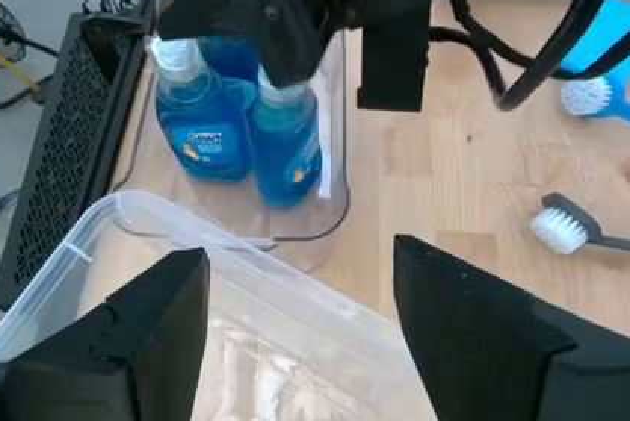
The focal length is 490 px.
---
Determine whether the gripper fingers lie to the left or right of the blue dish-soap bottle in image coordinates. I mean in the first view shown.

right

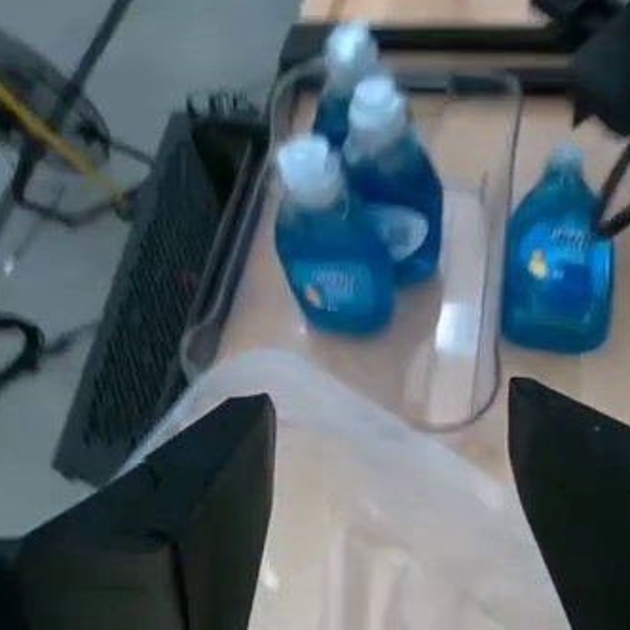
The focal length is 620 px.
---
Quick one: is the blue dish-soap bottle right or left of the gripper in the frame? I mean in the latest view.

right

